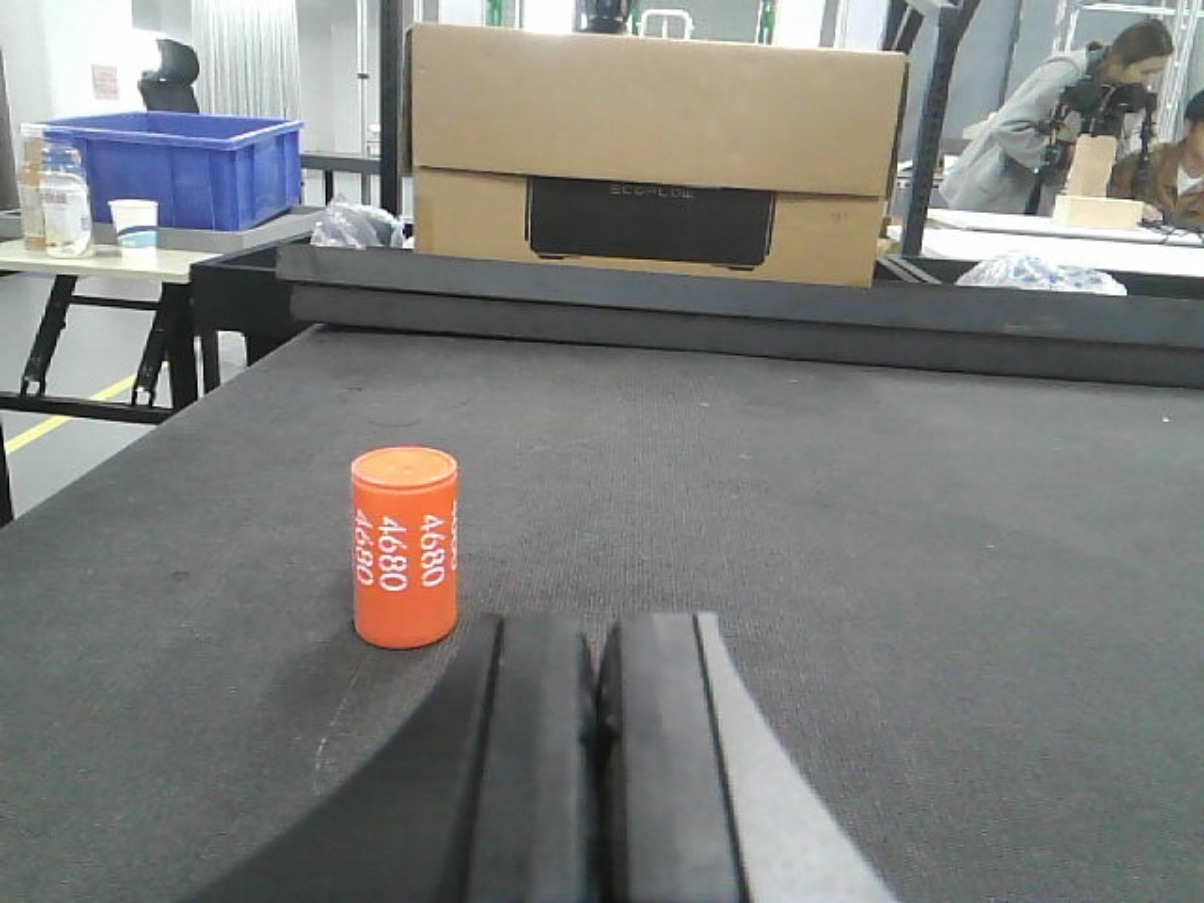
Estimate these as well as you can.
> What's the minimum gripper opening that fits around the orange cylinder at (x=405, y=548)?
0.044 m
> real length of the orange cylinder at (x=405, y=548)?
0.090 m
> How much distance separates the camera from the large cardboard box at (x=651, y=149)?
0.900 m
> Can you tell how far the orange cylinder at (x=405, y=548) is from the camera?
0.402 m
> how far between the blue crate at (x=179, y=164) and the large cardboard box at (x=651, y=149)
0.962 m
